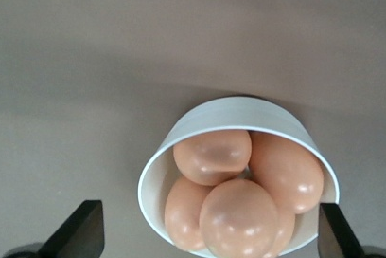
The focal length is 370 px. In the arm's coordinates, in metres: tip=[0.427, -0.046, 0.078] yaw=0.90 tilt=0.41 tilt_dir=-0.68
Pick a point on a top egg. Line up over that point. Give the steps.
Top egg: at (239, 219)
Spot straight below the gripper: (217, 153)
Offset right in the image ≈ 0.011 m
Offset up in the image ≈ -0.020 m
Image right, in the arm's axes = (cos(yaw), sin(yaw)) = (cos(0.90), sin(0.90)) = (0.622, 0.783)
Image up, in the arm's axes = (-sin(yaw), cos(yaw)) = (-0.783, 0.622)
Move = offset right × image right + offset up × image up = 0.011 × (0.622, 0.783) + (-0.020) × (-0.783, 0.622) = (0.023, -0.004) m
Target = tip + move = (0.427, -0.046) + (0.023, -0.004) = (0.450, -0.050) m
Length of the move = √(0.023² + (-0.004)²) = 0.023 m
Lined up already (within 0.02 m)? 0.023 ≥ 0.02, so no
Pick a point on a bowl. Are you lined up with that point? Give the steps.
Bowl: at (217, 118)
Spot straight below the gripper: (217, 153)
Offset right in the image ≈ 0.000 m
Offset up in the image ≈ 0.015 m
Image right, in the arm's axes = (cos(yaw), sin(yaw)) = (cos(0.90), sin(0.90)) = (0.622, 0.783)
Image up, in the arm's axes = (-sin(yaw), cos(yaw)) = (-0.783, 0.622)
Move = offset right × image right + offset up × image up = 0.000 × (0.622, 0.783) + 0.015 × (-0.783, 0.622) = (-0.012, 0.009) m
Target = tip + move = (0.427, -0.046) + (-0.012, 0.009) = (0.415, -0.037) m
Length of the move = √((-0.012)² + 0.009²) = 0.015 m
Lined up (within 0.02 m)? 0.015 < 0.02, so yes
